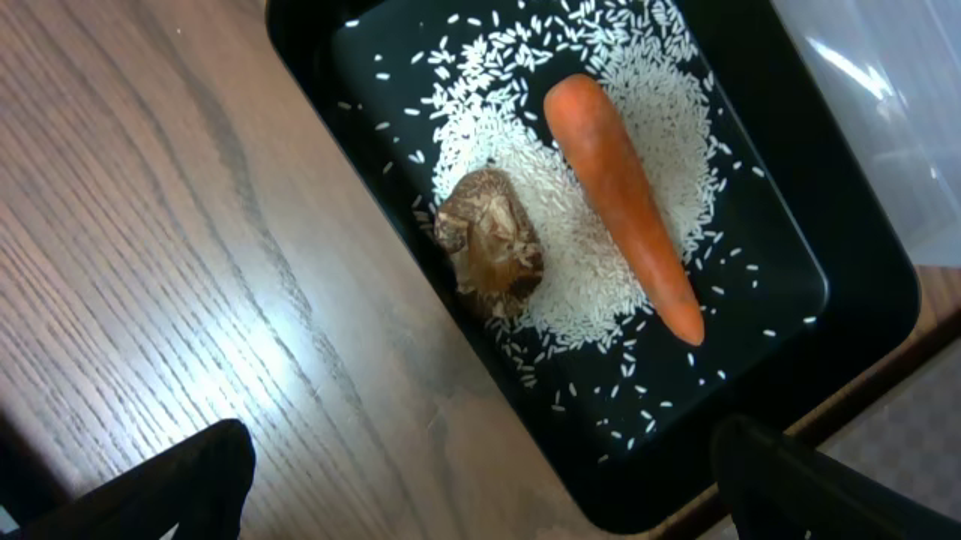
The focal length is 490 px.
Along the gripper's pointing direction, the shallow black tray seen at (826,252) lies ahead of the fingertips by 16 centimeters.
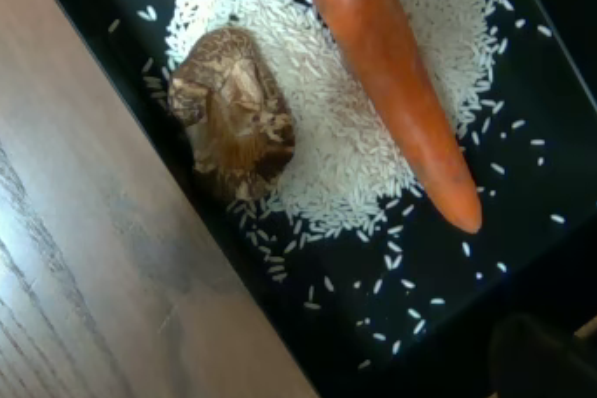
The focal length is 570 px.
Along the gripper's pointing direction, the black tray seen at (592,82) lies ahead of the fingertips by 17 centimeters.
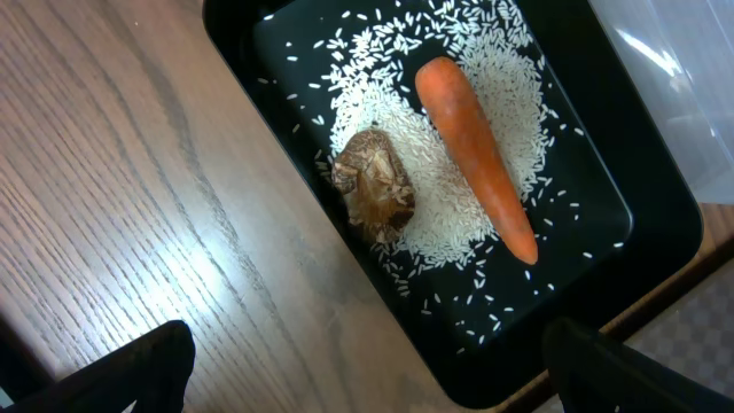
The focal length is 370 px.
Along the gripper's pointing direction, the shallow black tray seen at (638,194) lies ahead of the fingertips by 15 centimeters.
